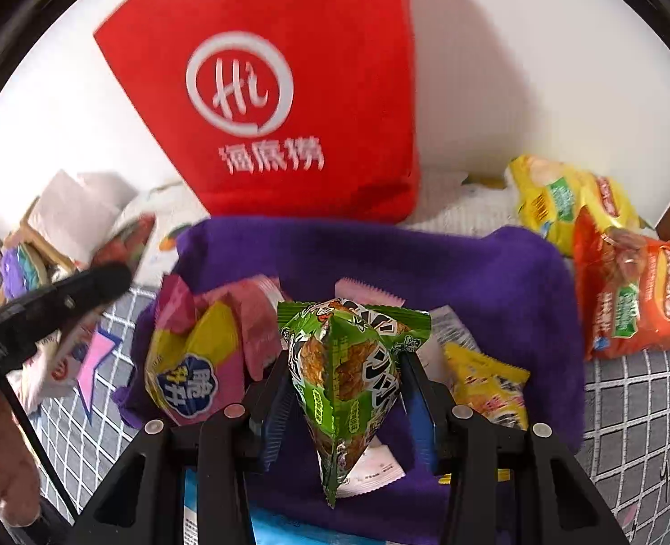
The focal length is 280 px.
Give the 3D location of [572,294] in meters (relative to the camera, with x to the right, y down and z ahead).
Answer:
(0.166, 0.012, 0.141)

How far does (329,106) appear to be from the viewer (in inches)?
5.99

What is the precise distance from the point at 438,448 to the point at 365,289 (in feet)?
0.424

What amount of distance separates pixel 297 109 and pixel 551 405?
0.249m

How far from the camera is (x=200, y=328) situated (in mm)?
148

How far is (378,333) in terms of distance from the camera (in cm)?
10.2

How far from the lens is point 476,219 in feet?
0.795

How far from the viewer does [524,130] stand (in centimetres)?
22.3

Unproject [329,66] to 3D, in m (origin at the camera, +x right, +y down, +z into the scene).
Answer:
(-0.005, -0.119, 0.128)

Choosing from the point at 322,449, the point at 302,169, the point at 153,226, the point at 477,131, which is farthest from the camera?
the point at 477,131

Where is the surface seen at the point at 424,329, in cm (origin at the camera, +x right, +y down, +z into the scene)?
(3.9, 2.4, 11.4)

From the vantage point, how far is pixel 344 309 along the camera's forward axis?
0.314 feet

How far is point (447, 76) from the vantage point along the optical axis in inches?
8.08

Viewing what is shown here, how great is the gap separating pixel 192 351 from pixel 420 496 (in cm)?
16.6

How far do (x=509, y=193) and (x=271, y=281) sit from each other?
0.827 ft

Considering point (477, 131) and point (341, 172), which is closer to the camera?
point (341, 172)

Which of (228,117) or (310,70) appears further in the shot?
(228,117)

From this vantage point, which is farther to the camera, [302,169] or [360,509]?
[302,169]

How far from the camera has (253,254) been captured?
0.791 feet

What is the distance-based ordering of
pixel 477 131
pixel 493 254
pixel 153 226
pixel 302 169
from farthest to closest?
pixel 477 131 > pixel 302 169 > pixel 493 254 > pixel 153 226

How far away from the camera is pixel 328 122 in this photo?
16.4cm

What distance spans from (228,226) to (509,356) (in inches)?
10.25

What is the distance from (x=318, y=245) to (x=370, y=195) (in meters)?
0.058
